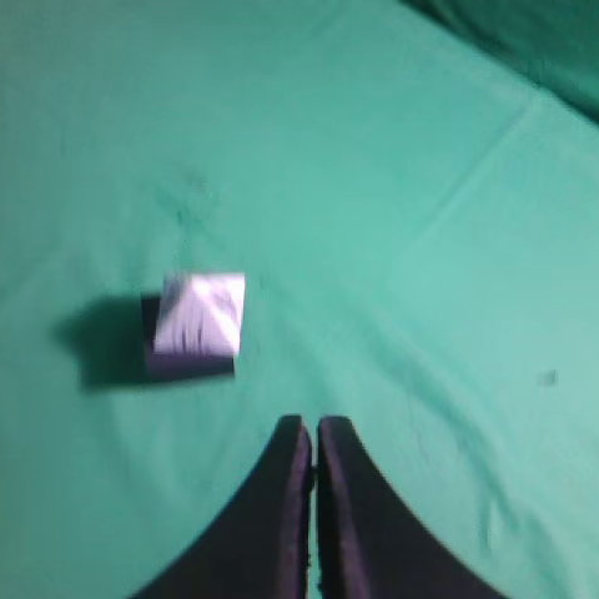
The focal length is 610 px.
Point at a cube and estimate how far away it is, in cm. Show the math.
Location: (189, 363)
Endpoints: (144, 329), (241, 324)
Size in the image = √((241 − 144)² + (329 − 324)²) = 97 px
Real size ≈ 6.9 cm
Depth = focal length × real size ÷ size in the image = 610 × 6.9 ÷ 97 = 43.4 cm
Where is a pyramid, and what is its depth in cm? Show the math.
Location: (201, 316)
Endpoints: (159, 311), (241, 316)
Size in the image = √((241 − 159)² + (316 − 311)²) = 82 px
Real size ≈ 5.6 cm
Depth = focal length × real size ÷ size in the image = 610 × 5.6 ÷ 82 = 41.7 cm
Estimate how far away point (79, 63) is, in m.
0.60
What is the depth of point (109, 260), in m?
0.52
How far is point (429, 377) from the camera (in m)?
0.50
